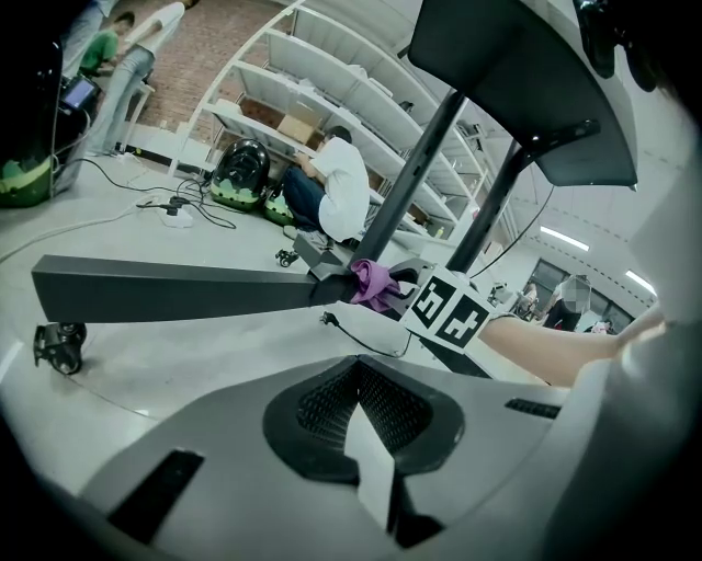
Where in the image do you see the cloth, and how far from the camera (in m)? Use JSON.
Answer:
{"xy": [373, 281], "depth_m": 0.285}

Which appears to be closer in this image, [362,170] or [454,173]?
[362,170]

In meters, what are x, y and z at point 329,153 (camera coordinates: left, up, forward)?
(0.137, 0.695, 0.823)

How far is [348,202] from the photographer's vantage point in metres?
0.896

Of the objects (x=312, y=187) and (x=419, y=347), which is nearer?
(x=419, y=347)

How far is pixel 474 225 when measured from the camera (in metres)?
0.315

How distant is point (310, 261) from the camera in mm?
442

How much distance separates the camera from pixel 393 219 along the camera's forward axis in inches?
11.80

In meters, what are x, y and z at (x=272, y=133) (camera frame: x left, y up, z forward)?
(0.603, 1.058, 0.935)

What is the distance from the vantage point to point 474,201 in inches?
78.90

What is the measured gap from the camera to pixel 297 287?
227 millimetres

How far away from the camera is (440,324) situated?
150mm

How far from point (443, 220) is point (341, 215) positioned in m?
2.057

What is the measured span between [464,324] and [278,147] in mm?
2019

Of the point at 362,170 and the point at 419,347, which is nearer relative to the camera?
the point at 419,347

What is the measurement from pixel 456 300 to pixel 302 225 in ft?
3.087

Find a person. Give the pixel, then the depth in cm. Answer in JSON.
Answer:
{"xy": [335, 187], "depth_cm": 86.7}

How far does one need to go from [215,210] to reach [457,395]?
1011mm

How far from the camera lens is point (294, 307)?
242 millimetres
